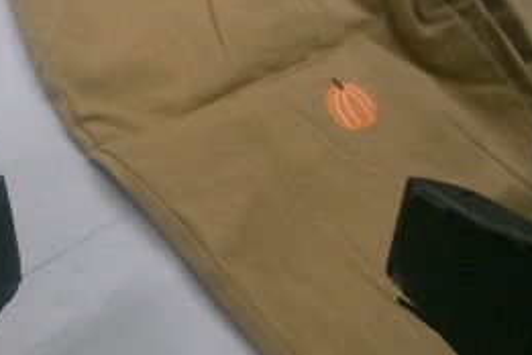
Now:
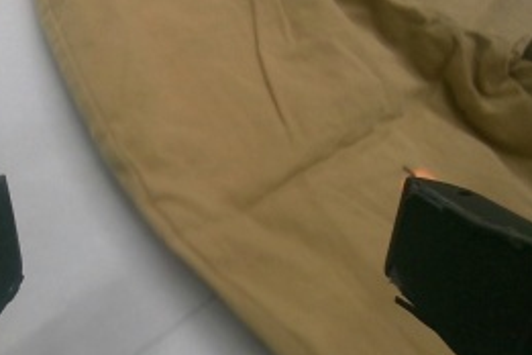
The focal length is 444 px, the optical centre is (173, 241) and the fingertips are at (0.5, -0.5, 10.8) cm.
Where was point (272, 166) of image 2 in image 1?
[207, 82]
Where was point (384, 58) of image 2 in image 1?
out of view
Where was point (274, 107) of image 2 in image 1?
[215, 33]
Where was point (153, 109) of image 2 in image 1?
[97, 38]
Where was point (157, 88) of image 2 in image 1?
[101, 24]
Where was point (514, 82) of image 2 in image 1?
[449, 7]
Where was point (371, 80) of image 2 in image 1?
[310, 8]
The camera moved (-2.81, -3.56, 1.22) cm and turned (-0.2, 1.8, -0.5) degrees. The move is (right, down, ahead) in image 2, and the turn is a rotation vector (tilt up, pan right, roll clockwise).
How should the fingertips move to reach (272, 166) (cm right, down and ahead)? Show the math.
Same point in image 1: (207, 82)
Lens distortion: small
Corrected for the turn = (207, 82) rotated by (0.2, -1.8, 0.5) degrees = (194, 81)
Disparity in y = 81 − 166 = -85 px
Pixels from centre = 81 − 241 = -160 px
Depth = (focal length × move down − pixels from centre × move ahead) / disparity = (444 × (-3.56) − (-160) × 1.22) / (-85) = (-1580.64 − (-195.2)) / (-85) = -1385.44 / (-85) = 16.3 cm
Right of the camera = (x − centre x) × depth / focal length = (272 − 173) × 16.3 / 444 = 3.6 cm
Down from the camera = (y − centre y) × depth / focal length = (166 − 241) × 16.3 / 444 = -2.8 cm
Offset = (right, down, depth) − fingertips = (3.6, -2.8, 16.3) − (0.5, -0.5, 10.8) = (3.1, -2.3, 5.5) cm
Would closing now pinch that exact spot? no
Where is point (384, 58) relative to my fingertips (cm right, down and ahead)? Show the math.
Same point in image 1: out of view, so can't triangulate
Estimated depth ≈ 19.4 cm
Right of the camera = (x − centre x) × depth / focal length = (384 − 173) × 19.4 / 444 = 9.2 cm
Down from the camera = (y − centre y) × depth / focal length = (58 − 241) × 19.4 / 444 = -8.0 cm
Offset = (right, down, depth) − fingertips = (9.2, -8.0, 19.4) − (0.5, -0.5, 10.8) = (8.7, -7.5, 8.6) cm
Would closing now pinch that exact spot? no
